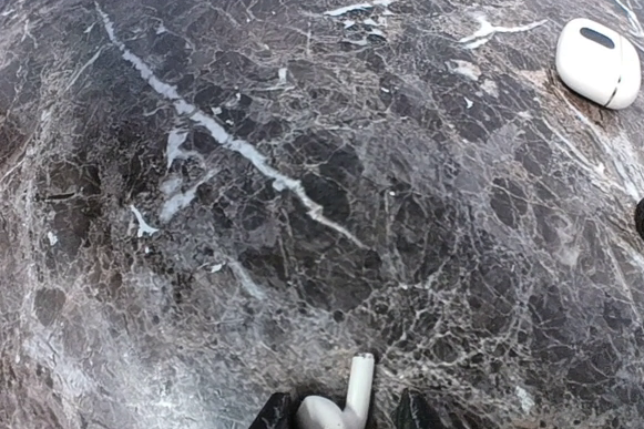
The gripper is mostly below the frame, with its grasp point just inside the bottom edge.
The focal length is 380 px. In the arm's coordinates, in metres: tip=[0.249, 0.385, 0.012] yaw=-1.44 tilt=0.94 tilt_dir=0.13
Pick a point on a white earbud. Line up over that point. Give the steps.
White earbud: at (329, 421)
Where the gripper would land: (345, 410)
Error right in the image ≈ -0.004 m
Error up in the image ≈ -0.003 m
Image right, in the arm's axes = (cos(yaw), sin(yaw)) = (cos(-1.44), sin(-1.44)) = (0.130, -0.991)
Image up, in the arm's axes = (-sin(yaw), cos(yaw)) = (0.991, 0.130)
Move = error right * image right + error up * image up = -0.004 * (0.130, -0.991) + (-0.003) * (0.991, 0.130) = (-0.003, 0.004) m
New position = tip + move = (0.249, 0.385) + (-0.003, 0.004) = (0.246, 0.389) m
Distance to move = sqrt((-0.003)^2 + 0.004^2) = 0.005 m
Lined up to begin with (within 0.02 m)? 0.005 < 0.02, so yes
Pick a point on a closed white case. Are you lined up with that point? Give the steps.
Closed white case: at (599, 61)
Where the gripper would land: (345, 410)
Error right in the image ≈ 0.114 m
Error up in the image ≈ 0.125 m
Image right, in the arm's axes = (cos(yaw), sin(yaw)) = (cos(-1.44), sin(-1.44)) = (0.130, -0.991)
Image up, in the arm's axes = (-sin(yaw), cos(yaw)) = (0.991, 0.130)
Move = error right * image right + error up * image up = 0.114 * (0.130, -0.991) + 0.125 * (0.991, 0.130) = (0.139, -0.097) m
New position = tip + move = (0.249, 0.385) + (0.139, -0.097) = (0.388, 0.288) m
Distance to move = sqrt(0.139^2 + (-0.097)^2) = 0.169 m
Lined up (within 0.02 m)? 0.169 >= 0.02, so no
